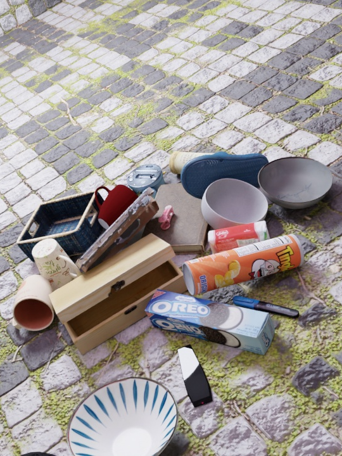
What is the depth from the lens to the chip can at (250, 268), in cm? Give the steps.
Edges: (184, 280), (303, 247)
Physical span parallel to the image plane ~ 22.4 cm
Span in pixels = sqrt((303 - 184)**2 + (280 - 247)**2) = 123 px
Focal length ~ 580 px
Distance = focal length * physical span / span in pixels = 580 * 22.4 / 123 = 105.6 cm
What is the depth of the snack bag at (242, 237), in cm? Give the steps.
Edges: (208, 243), (267, 227)
Physical span parallel to the image plane ~ 11.7 cm
Span in pixels = sqrt((267 - 208)**2 + (243 - 227)**2) = 61 px
Distance = focal length * physical span / span in pixels = 580 * 11.7 / 61 = 111.2 cm
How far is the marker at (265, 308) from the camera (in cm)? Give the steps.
Edges: (232, 299), (299, 314)
Physical span parallel to the image plane ~ 12.2 cm
Span in pixels = sqrt((299 - 232)**2 + (314 - 299)**2) = 69 px
Distance = focal length * physical span / span in pixels = 580 * 12.2 / 69 = 102.6 cm
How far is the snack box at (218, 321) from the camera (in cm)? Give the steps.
Edges: (147, 304), (273, 337)
Physical span parallel to the image plane ~ 23.1 cm
Span in pixels = sqrt((273 - 147)**2 + (337 - 304)**2) = 130 px
Distance = focal length * physical span / span in pixels = 580 * 23.1 / 130 = 103.1 cm
